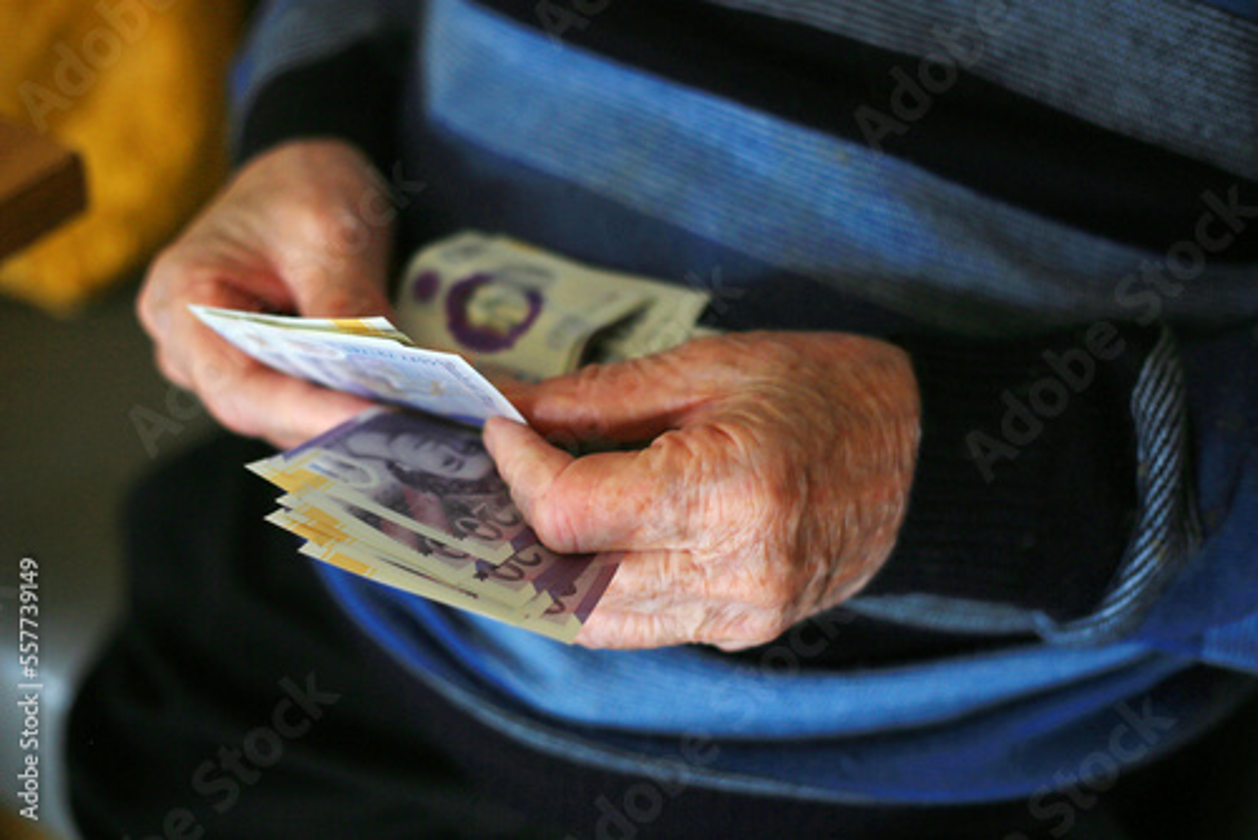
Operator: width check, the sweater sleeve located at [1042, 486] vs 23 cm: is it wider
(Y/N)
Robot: N.
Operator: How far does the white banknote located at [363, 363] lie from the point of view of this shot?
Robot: 47.2 cm.
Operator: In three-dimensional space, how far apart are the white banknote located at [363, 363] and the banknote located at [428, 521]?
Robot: 5.3 cm.
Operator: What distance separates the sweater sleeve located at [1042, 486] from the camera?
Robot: 49.4 cm.
